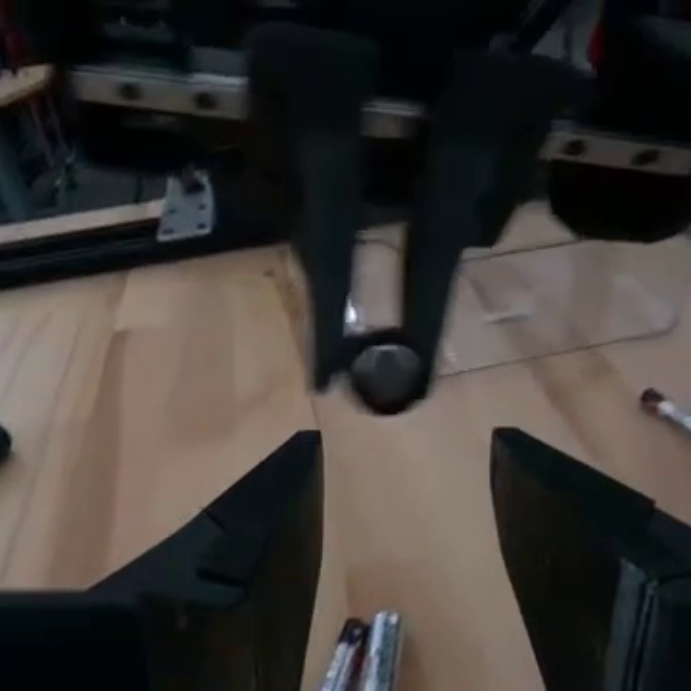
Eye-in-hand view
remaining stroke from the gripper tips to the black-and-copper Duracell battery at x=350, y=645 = 8.9 centimetres.
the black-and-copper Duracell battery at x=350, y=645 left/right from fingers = 0.7 centimetres left.
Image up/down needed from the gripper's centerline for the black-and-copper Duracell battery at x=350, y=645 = Down.
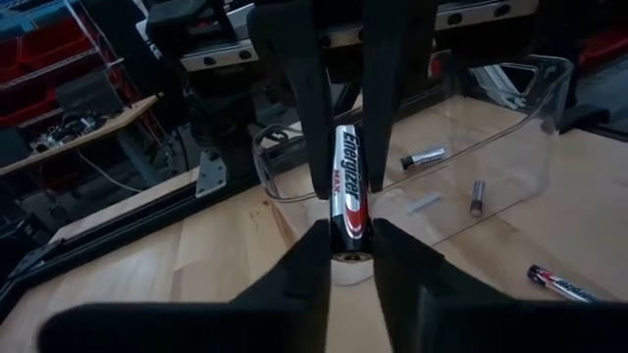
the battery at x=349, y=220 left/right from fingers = 0.1 centimetres right.
